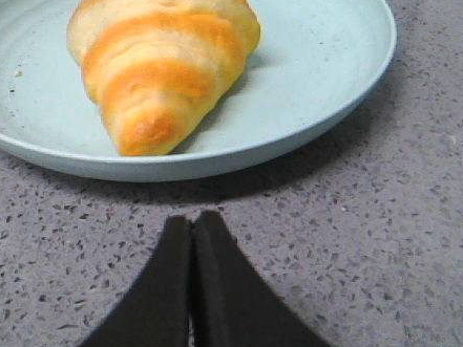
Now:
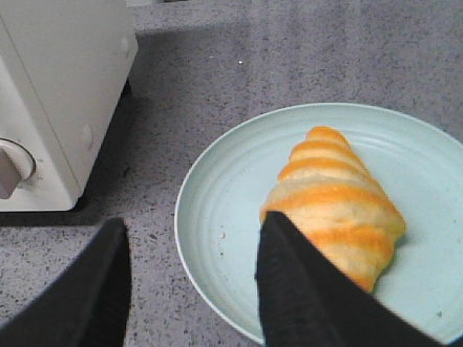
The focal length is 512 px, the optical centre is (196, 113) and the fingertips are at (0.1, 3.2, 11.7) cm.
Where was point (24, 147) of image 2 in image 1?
out of view
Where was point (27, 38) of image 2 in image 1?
out of view
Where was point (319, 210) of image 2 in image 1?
out of view
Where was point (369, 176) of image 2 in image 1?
out of view
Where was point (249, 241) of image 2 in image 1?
[55, 79]
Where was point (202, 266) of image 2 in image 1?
out of view
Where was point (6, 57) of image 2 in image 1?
out of view
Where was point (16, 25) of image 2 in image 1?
out of view
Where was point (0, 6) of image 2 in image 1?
out of view
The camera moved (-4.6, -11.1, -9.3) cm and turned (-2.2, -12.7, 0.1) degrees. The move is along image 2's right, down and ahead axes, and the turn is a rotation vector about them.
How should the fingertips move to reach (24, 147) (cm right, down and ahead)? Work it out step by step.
Same point in image 1: out of view, so can't triangulate
Depth ≈ 32.1 cm
Right of the camera = (x - centre x) × depth / focal length = (24 - 196) × 32.1 / 512 = -10.8 cm
Down from the camera = (y - centre y) × depth / focal length = (147 - 113) × 32.1 / 512 = 2.1 cm
From the fingertips = (right, down, depth) - fingertips = (-10.8, 2.1, 32.1) - (0.1, 3.2, 11.7) = (-10.9, -1.1, 20.4) cm
If I closed now, would that point be between the fingertips? no
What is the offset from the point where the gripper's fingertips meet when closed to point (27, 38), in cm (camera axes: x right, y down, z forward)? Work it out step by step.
Same point in image 1: out of view, so can't triangulate
Depth ≈ 30.4 cm
Right of the camera = (x - centre x) × depth / focal length = (27 - 196) × 30.4 / 512 = -10.0 cm
Down from the camera = (y - centre y) × depth / focal length = (38 - 113) × 30.4 / 512 = -4.5 cm
From the fingertips = (right, down, depth) - fingertips = (-10.0, -4.5, 30.4) - (0.1, 3.2, 11.7) = (-10.1, -7.7, 18.7) cm
If I closed now, would that point be between the fingertips? no
